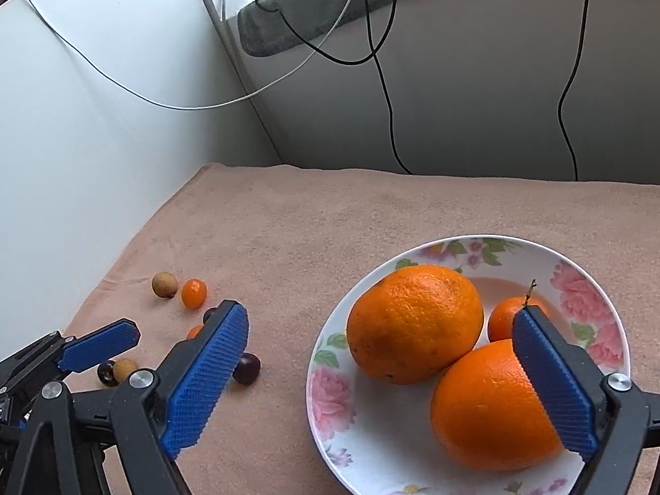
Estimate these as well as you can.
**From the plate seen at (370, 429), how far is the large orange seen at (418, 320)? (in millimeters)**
77 millimeters

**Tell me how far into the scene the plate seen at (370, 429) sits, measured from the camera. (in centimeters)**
17 centimeters

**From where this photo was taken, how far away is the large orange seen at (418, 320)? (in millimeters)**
153 millimeters

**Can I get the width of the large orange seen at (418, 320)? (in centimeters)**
7 centimeters

